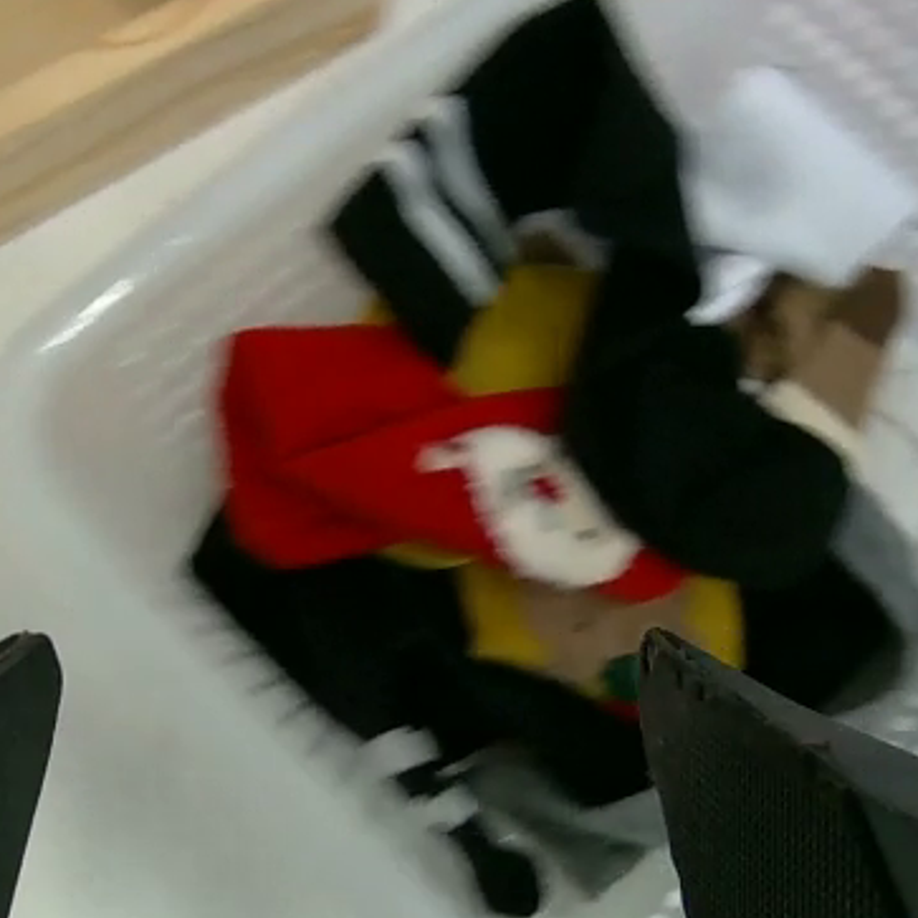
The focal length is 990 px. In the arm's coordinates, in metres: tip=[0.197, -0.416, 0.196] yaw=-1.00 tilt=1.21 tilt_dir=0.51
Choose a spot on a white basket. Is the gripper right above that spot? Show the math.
White basket: at (904, 21)
Spot straight below the gripper: (286, 728)
Gap right in the image: about 0.208 m
Gap up in the image: about 0.242 m
Image right, in the arm's axes = (cos(yaw), sin(yaw)) = (cos(-1.00), sin(-1.00)) = (0.540, -0.841)
Image up, in the arm's axes = (-sin(yaw), cos(yaw)) = (0.841, 0.540)
Move = gap right * image right + gap up * image up = 0.208 * (0.540, -0.841) + 0.242 * (0.841, 0.540) = (0.316, -0.044) m
Goal = tip + move = (0.197, -0.416) + (0.316, -0.044) = (0.513, -0.460) m
Length of the move = sqrt(0.316^2 + (-0.044)^2) = 0.319 m
Lined up (within 0.02 m)? 0.319 >= 0.02, so no
